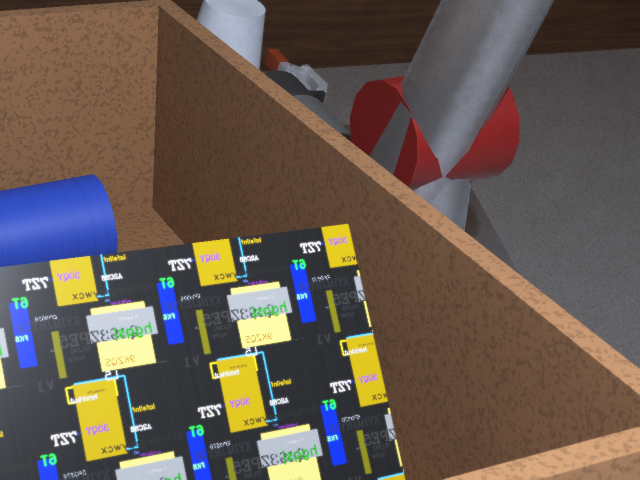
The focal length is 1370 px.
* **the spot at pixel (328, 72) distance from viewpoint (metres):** 3.98
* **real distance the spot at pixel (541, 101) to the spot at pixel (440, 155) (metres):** 3.09
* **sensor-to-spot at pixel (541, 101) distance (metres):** 3.91
